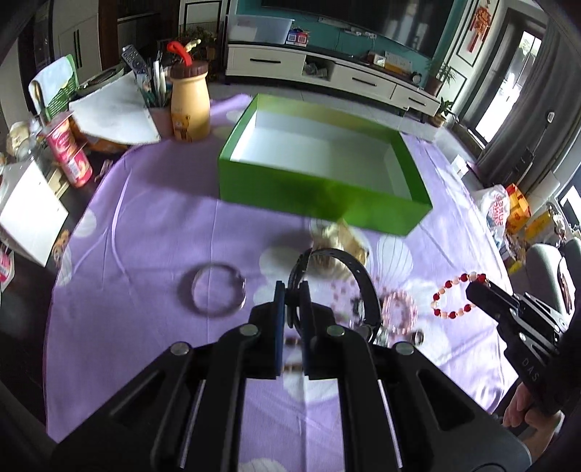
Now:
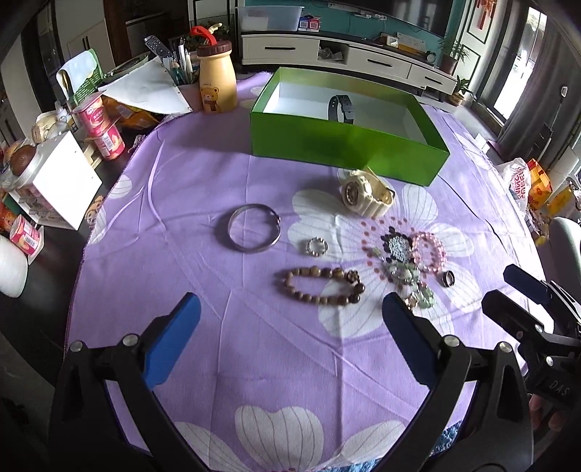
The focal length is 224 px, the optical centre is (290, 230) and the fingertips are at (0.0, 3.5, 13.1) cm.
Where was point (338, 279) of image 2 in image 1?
[303, 347]
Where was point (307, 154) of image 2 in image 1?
[279, 202]
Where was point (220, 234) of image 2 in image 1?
[183, 295]
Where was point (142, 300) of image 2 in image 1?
[112, 353]
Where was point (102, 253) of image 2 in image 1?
[69, 298]
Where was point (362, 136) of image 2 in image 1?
[338, 185]
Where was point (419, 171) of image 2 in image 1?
[398, 221]
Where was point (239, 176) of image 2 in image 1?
[205, 226]
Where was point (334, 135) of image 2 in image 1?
[308, 185]
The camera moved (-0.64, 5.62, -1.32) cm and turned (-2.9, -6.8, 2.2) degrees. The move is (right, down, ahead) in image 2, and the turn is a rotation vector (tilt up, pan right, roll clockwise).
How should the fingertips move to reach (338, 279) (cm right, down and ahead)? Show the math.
Match in image 1: (303, 347)
Lens distortion: too large to triangulate
Estimated depth ≈ 21.9 cm
Right of the camera ≈ 4.8 cm
Down from the camera ≈ 5.0 cm
Offset = (right, down, depth) − fingertips = (4.8, 5.0, 21.9) − (0.0, 3.5, 13.1) = (4.8, 1.5, 8.8) cm
Would the fingertips close on that exact spot? no
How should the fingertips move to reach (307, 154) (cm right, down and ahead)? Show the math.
Match in image 1: (279, 202)
Lens distortion: too large to triangulate
Estimated depth ≈ 29.2 cm
Right of the camera ≈ 2.3 cm
Down from the camera ≈ -10.3 cm
Offset = (right, down, depth) − fingertips = (2.3, -10.3, 29.2) − (0.0, 3.5, 13.1) = (2.3, -13.8, 16.1) cm
Would the fingertips close on that exact spot? no
